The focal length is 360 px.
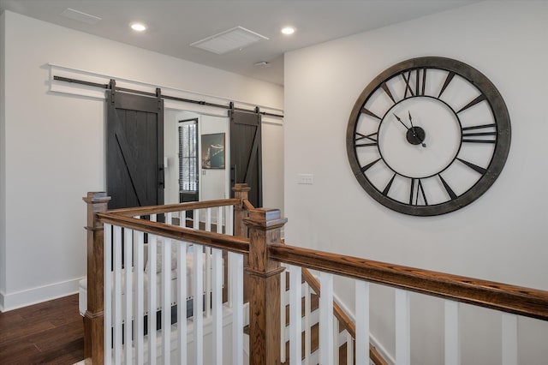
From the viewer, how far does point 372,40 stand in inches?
138

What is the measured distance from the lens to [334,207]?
3.79 meters

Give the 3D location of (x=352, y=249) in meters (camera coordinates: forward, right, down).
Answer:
(3.64, 0.80, 0.68)

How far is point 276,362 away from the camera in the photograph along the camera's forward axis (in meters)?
1.35

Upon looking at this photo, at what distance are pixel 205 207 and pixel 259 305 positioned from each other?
1806mm

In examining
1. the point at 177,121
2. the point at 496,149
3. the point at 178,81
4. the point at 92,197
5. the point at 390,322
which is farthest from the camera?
the point at 177,121

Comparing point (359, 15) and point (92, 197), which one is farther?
point (359, 15)

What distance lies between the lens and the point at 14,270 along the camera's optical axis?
10.4 ft

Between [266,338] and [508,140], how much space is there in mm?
2499

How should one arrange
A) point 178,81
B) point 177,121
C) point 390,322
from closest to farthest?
1. point 390,322
2. point 178,81
3. point 177,121

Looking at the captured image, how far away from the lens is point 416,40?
3234 mm

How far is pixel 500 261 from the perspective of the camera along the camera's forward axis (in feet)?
9.29

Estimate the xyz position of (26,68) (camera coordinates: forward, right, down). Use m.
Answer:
(3.20, -2.21, -1.01)

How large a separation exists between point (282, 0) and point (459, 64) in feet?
5.08

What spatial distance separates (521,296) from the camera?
2.70 feet

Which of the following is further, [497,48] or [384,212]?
[384,212]

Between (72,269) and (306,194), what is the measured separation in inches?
98.7

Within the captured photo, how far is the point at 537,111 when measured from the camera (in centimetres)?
266

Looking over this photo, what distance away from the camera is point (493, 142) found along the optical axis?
2818mm

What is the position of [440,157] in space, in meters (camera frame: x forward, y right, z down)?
(3.11, 1.45, -0.22)

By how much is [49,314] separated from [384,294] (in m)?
2.97

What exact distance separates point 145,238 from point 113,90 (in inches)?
65.4

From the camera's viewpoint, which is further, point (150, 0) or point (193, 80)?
point (193, 80)
